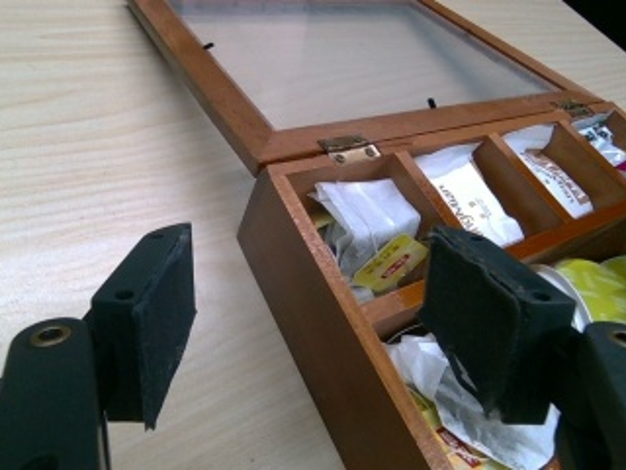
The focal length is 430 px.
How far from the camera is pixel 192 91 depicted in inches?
7.79

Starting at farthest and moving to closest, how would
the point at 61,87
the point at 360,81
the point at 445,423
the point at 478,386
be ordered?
the point at 360,81 → the point at 61,87 → the point at 445,423 → the point at 478,386

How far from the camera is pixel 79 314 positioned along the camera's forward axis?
0.15 m

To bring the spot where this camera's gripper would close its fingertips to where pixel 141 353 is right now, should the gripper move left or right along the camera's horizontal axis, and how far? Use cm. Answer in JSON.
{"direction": "left", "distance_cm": 2.8}

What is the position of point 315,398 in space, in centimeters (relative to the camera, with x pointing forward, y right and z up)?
(16.5, 0.1, -6.3)

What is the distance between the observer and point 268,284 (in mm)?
178

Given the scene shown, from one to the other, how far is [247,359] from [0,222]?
115 mm

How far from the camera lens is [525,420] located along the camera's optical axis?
0.08m

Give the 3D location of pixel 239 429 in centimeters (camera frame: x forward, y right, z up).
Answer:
(15.2, -2.7, -7.1)

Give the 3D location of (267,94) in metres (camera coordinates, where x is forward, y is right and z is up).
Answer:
(0.263, -0.029, 0.087)

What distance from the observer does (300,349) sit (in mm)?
167

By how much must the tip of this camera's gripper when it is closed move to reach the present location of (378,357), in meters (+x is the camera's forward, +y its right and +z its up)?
(0.016, 0.020, -0.029)

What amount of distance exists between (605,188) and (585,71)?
0.28 metres

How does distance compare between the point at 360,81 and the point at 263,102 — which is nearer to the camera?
the point at 263,102

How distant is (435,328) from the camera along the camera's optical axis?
0.327 ft

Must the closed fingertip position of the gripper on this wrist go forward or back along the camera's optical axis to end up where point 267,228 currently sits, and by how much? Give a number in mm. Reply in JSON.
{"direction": "forward", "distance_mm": 53}

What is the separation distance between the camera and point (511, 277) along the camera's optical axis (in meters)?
0.08

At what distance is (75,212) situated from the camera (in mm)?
176

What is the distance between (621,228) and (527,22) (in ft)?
1.11

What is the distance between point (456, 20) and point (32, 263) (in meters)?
0.35

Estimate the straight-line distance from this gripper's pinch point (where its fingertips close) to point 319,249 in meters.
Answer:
0.03

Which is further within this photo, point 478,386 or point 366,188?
point 366,188

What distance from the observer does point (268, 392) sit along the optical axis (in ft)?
0.54

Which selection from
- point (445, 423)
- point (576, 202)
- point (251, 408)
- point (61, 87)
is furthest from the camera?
point (576, 202)

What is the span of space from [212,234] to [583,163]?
0.21m

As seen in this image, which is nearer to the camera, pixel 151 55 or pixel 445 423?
pixel 445 423

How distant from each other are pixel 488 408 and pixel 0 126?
0.734 feet
